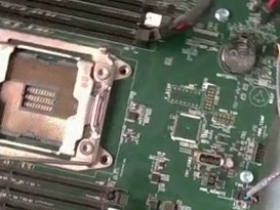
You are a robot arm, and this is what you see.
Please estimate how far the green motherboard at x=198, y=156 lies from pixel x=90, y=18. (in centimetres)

Approximately 10.8 centimetres

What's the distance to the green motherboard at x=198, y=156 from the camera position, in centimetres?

Approximately 24.7 centimetres

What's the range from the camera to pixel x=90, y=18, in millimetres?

Approximately 256 millimetres

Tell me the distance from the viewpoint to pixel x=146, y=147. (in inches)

Approximately 9.9 inches

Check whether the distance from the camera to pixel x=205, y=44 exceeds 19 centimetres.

Yes

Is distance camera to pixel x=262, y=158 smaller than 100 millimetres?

No

